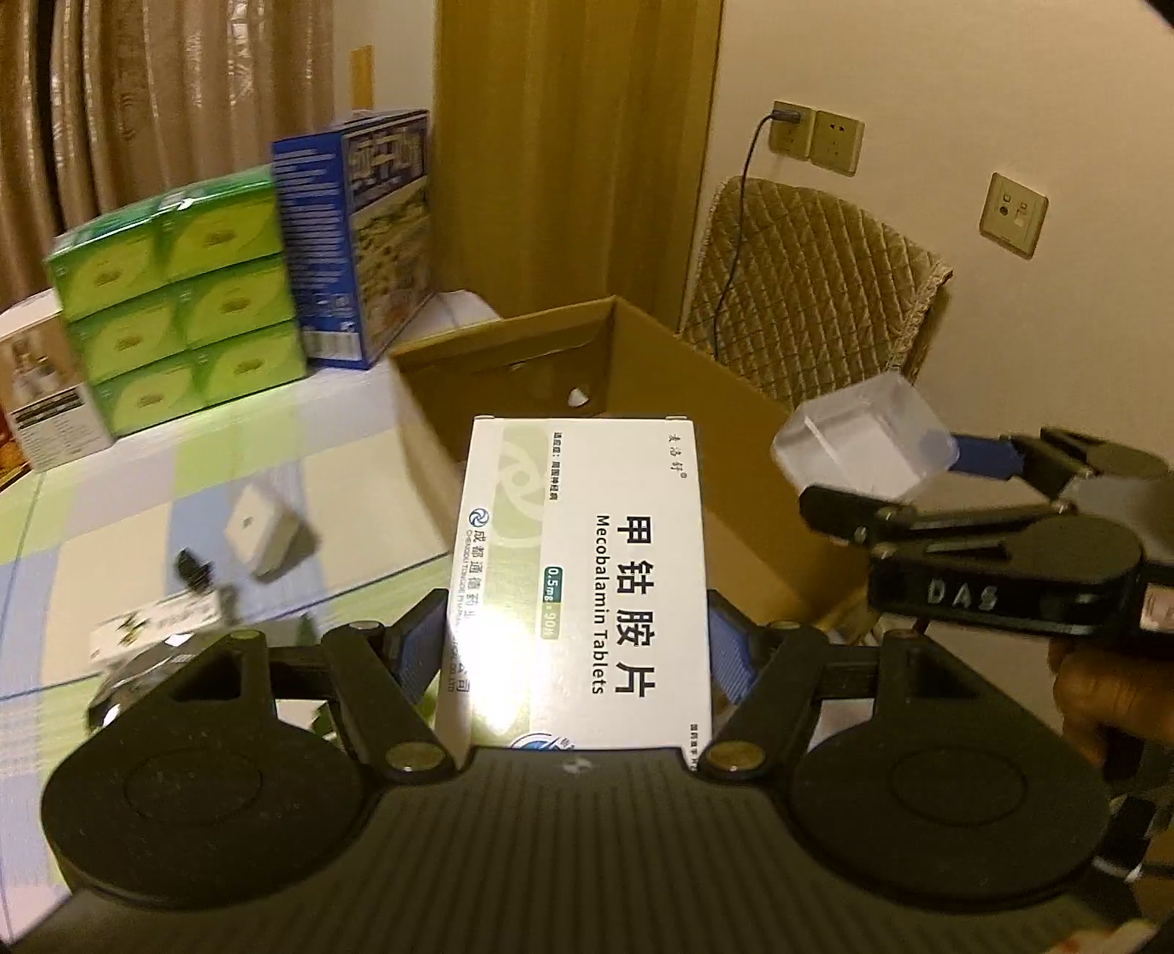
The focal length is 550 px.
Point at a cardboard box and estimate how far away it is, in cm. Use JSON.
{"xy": [352, 183], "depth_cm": 46.8}
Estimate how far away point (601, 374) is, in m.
0.516
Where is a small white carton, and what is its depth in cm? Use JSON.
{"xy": [577, 591], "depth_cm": 13.8}
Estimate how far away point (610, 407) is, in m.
0.542
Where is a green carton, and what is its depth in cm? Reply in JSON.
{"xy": [238, 299], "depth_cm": 47.5}
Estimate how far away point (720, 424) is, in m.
0.408
